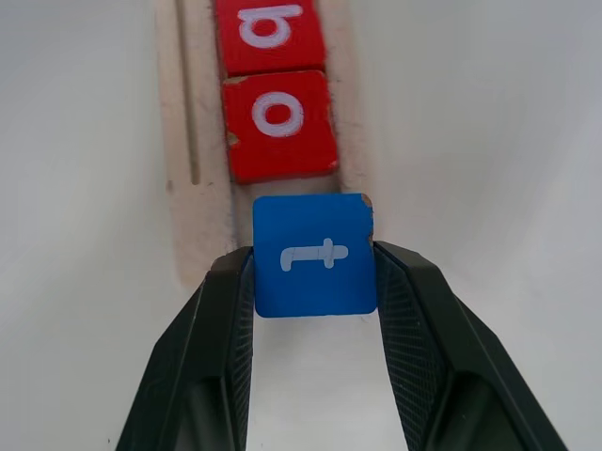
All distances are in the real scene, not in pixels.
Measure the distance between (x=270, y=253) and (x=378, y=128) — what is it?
0.168ft

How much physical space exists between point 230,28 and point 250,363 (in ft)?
0.298

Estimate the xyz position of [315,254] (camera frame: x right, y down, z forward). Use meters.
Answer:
(0.005, 0.007, 0.092)

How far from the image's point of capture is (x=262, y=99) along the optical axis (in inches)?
4.07

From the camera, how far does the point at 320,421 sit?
0.091m

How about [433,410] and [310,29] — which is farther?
[310,29]

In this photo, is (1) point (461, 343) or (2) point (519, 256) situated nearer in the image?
(1) point (461, 343)

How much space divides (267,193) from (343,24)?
5.8 cm

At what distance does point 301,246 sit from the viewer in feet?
0.304

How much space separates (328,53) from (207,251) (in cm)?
7.0

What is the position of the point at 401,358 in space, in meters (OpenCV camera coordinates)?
(0.022, 0.028, 0.077)

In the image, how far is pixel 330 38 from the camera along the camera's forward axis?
4.45 inches

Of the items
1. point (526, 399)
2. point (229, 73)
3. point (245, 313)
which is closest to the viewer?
point (526, 399)

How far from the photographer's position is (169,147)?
108mm

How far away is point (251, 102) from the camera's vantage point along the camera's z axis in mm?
103

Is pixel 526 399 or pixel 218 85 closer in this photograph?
pixel 526 399

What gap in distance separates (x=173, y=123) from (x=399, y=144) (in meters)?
0.067

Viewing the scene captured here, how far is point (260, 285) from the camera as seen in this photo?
0.302ft

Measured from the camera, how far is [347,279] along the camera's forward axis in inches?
3.62

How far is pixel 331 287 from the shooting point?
3.61 inches

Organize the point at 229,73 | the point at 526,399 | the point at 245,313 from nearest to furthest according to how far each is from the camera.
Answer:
1. the point at 526,399
2. the point at 245,313
3. the point at 229,73

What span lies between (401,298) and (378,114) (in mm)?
61

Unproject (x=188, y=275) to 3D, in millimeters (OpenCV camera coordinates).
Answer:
(-30, 14, 104)
